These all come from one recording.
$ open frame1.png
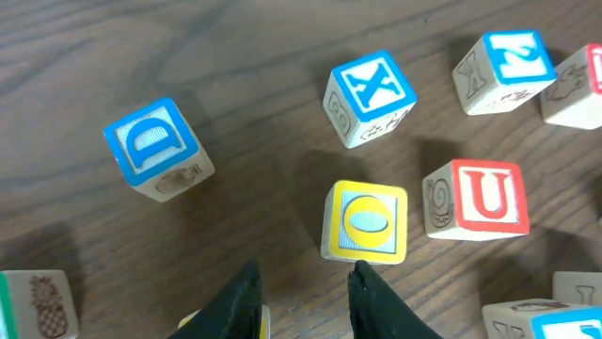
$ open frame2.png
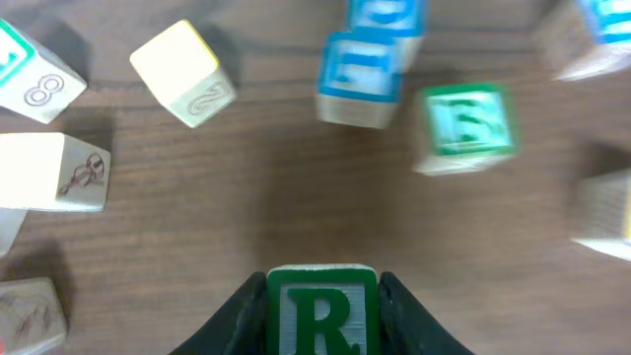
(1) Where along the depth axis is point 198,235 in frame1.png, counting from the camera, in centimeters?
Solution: about 14.2 centimeters
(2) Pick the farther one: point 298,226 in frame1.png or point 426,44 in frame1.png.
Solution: point 426,44 in frame1.png
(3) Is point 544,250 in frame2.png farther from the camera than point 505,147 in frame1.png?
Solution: no
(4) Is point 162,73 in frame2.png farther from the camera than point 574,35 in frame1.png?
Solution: no
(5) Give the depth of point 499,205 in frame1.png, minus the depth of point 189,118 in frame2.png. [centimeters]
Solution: -3.0 centimeters
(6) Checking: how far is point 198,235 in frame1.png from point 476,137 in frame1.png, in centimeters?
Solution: about 15.4 centimeters
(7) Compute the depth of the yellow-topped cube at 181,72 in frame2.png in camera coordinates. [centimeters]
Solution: about 13.5 centimeters
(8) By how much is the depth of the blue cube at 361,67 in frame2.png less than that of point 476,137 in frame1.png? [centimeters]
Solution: 3.6 centimeters
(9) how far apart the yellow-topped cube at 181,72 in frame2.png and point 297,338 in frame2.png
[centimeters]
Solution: about 11.4 centimeters
